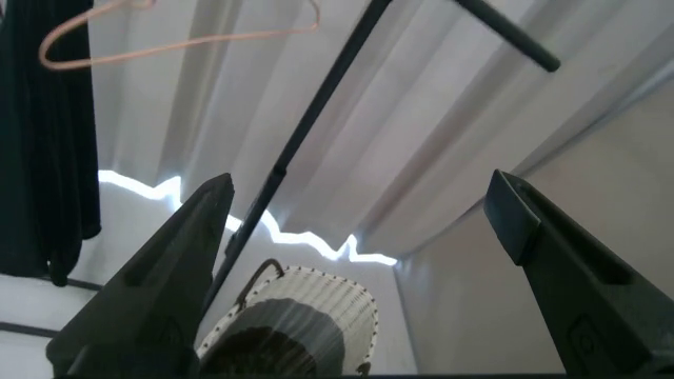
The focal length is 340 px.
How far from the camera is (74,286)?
0.963 meters

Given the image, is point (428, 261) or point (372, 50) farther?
point (428, 261)

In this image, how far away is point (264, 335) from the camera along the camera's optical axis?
3.412ft

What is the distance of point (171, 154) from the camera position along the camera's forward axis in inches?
46.62

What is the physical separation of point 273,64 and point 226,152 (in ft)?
1.225

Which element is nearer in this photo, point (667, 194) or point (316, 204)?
point (667, 194)

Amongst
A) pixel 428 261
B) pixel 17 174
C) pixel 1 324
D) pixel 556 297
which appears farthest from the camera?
pixel 428 261

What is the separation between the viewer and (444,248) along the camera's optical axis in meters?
1.517

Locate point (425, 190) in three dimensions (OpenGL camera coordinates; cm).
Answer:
(35.4, -0.5, -132.9)

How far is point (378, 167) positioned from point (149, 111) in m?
0.782

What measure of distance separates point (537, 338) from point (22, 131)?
54.95 inches

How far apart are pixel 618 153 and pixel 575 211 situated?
0.734 feet

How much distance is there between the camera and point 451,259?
1470 mm

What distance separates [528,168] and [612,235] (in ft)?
1.188

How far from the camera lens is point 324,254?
1.517 m

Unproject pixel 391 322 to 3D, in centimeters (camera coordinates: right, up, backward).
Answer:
(24.9, -59.9, -150.9)

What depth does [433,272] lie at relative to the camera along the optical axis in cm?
153.0

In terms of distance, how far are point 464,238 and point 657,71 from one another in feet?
2.727

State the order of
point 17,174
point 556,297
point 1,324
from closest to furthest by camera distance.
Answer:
point 556,297 < point 17,174 < point 1,324

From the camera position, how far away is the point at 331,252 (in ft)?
5.055

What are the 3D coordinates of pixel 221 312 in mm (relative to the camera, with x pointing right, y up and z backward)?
(-384, -417, -1138)

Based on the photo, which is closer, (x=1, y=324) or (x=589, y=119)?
(x=1, y=324)

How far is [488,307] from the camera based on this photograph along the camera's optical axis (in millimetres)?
1274
